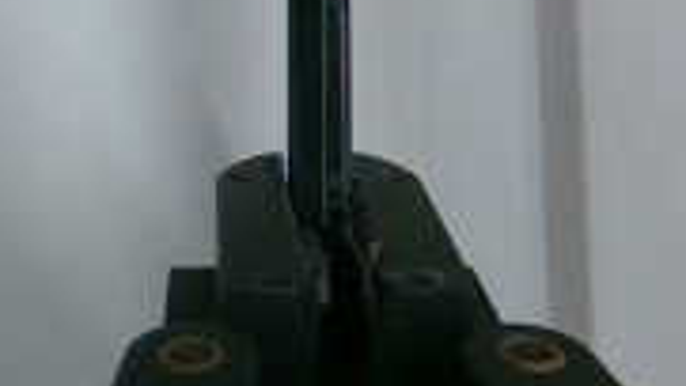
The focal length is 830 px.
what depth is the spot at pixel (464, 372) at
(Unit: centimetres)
I'd say 7.6 centimetres.

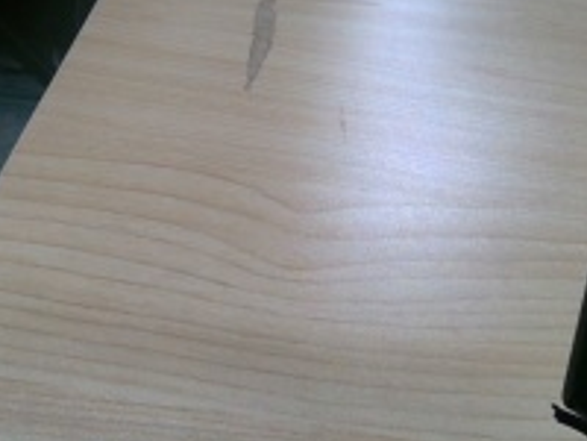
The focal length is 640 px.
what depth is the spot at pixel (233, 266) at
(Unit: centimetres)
I'd say 16.9 centimetres.

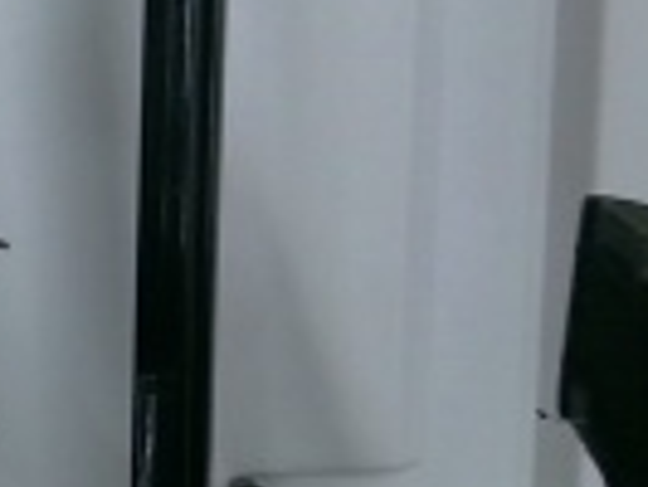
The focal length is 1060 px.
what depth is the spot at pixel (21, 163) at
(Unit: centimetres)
I'd say 14.7 centimetres.

